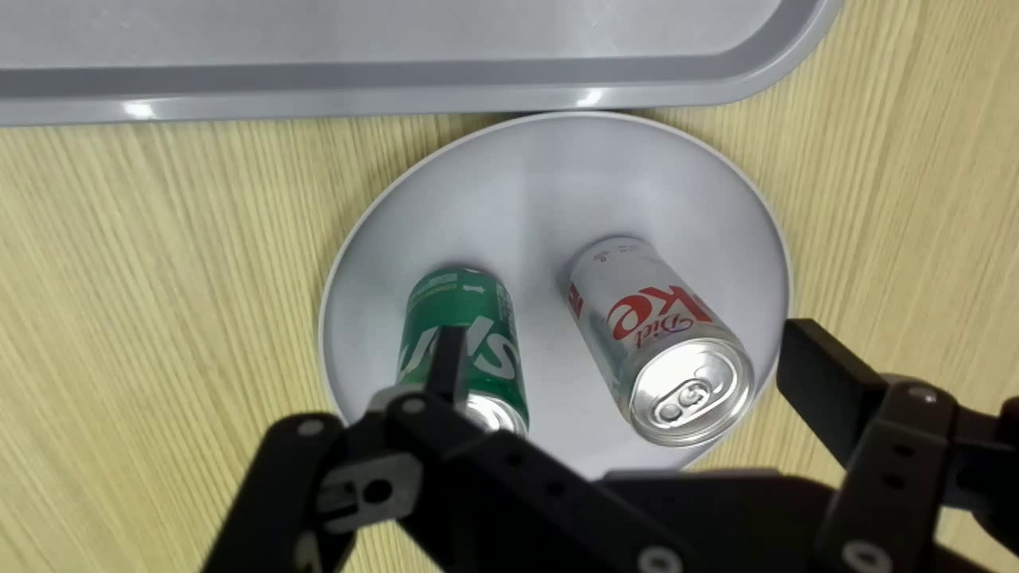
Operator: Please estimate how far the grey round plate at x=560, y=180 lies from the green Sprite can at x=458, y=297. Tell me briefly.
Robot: Around 7.9 centimetres, point to point.
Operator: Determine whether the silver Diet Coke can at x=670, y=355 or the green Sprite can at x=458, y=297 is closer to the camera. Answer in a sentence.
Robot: The silver Diet Coke can is the nearer one.
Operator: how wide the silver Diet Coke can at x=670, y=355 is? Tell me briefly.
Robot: Around 5.2 centimetres across.
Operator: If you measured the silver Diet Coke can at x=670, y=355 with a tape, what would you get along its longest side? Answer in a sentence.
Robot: It comes to about 11.2 centimetres.
